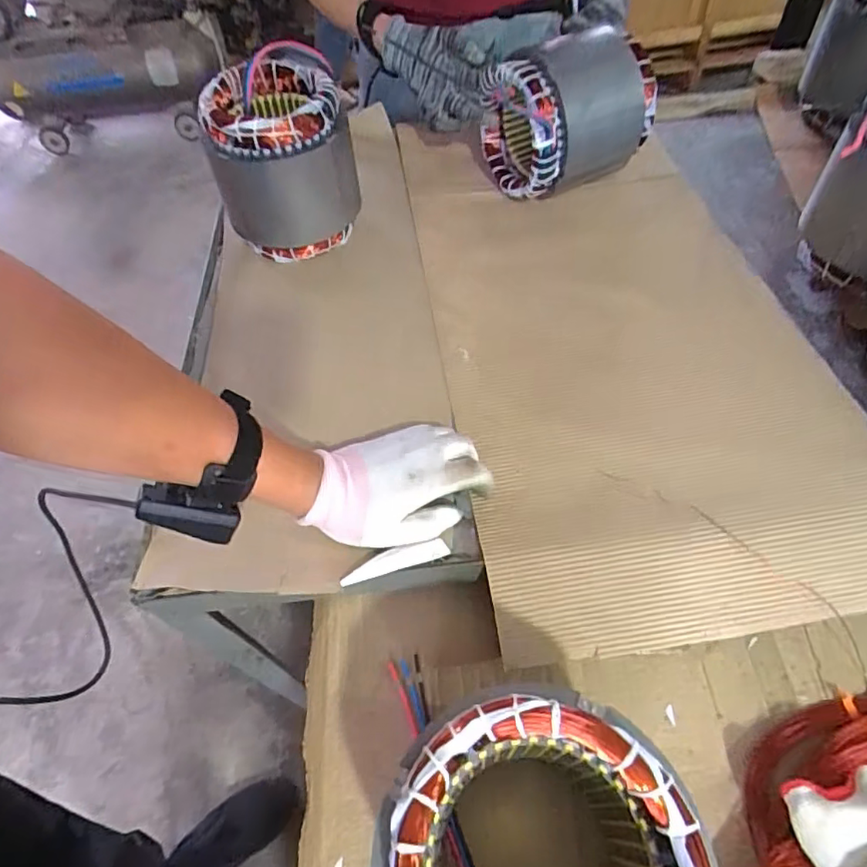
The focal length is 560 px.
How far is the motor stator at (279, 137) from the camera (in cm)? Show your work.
Edge pixels: (261, 48), (329, 251)
Actual size ~ 24.1 cm
Apparent size = sqrt((329 - 261)**2 + (251 - 48)**2) = 214 px
Distance from the camera = focal length * actual size / apparent size = 560 * 24.1 / 214 = 63.1 cm
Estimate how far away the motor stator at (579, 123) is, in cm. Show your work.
Edge pixels: (482, 124), (653, 123)
Actual size ~ 20.5 cm
Apparent size = sqrt((653 - 482)**2 + (124 - 123)**2) = 171 px
Distance from the camera = focal length * actual size / apparent size = 560 * 20.5 / 171 = 67.1 cm
